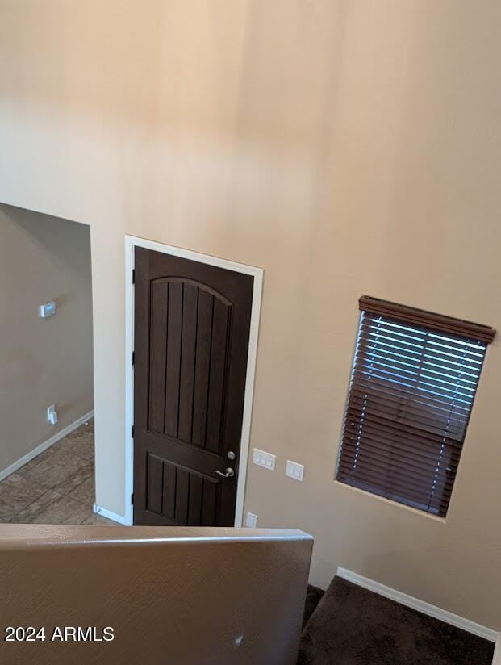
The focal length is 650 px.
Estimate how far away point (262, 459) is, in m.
4.39
